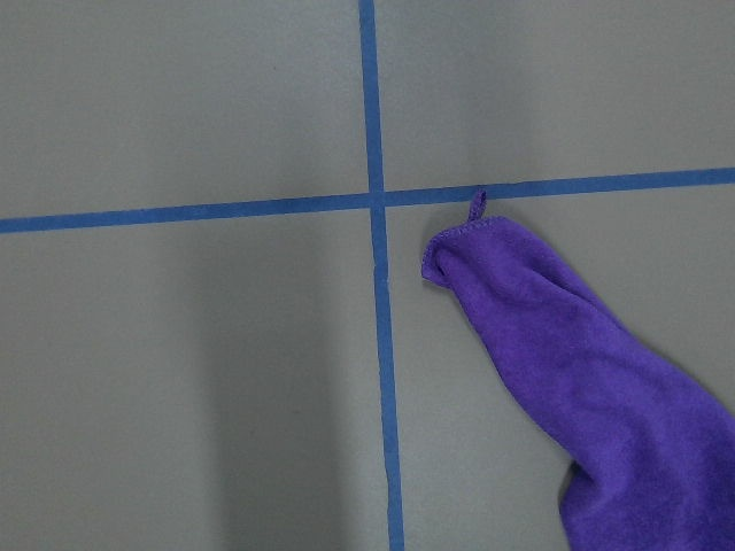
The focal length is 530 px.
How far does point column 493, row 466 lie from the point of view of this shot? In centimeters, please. 35.0
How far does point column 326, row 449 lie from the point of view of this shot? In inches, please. 14.0
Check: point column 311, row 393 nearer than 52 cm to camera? yep
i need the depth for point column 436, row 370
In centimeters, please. 35.1
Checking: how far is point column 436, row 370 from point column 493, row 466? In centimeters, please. 7.4
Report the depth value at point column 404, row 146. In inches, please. 13.7
